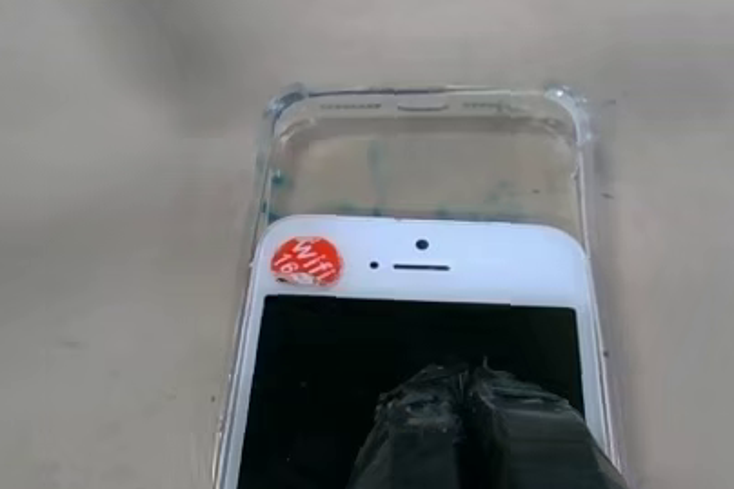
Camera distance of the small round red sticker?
4.7 inches

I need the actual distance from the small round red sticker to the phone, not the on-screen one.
1.0 inches

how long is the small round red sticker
0.5 inches

